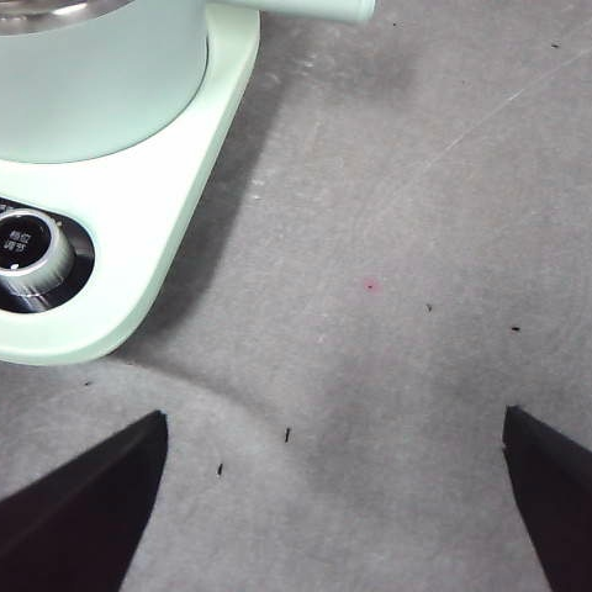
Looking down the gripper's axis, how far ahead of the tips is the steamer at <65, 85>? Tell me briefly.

Roughly 5.7 inches.

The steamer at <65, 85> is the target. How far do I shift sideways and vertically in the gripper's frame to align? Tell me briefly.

It's 4.4 inches left and 2.7 inches up.

